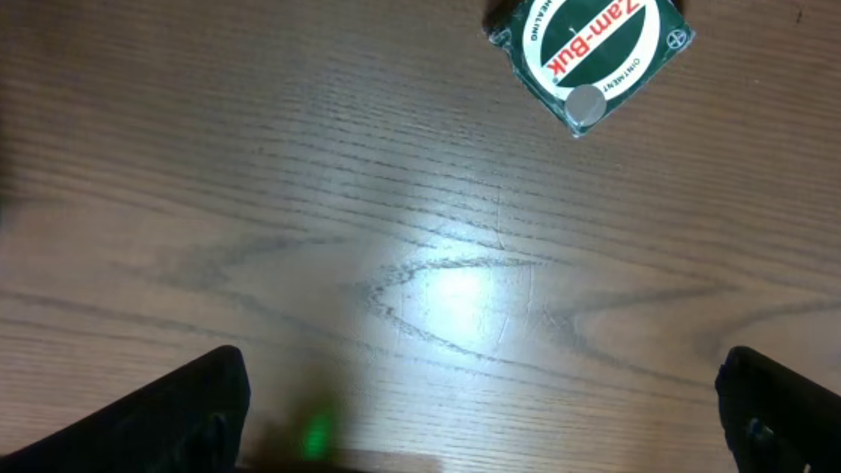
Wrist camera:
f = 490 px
**Question:** Is the pointing axis of your fingers within 3cm of the green Zam-Buk tin located at (593, 30)? Yes or no?
**Answer:** No.

**Question:** How far in the gripper's pointing direction does the green Zam-Buk tin located at (593, 30) lie beyond the fingertips? Roughly is fine.
**Answer:** ~14cm.

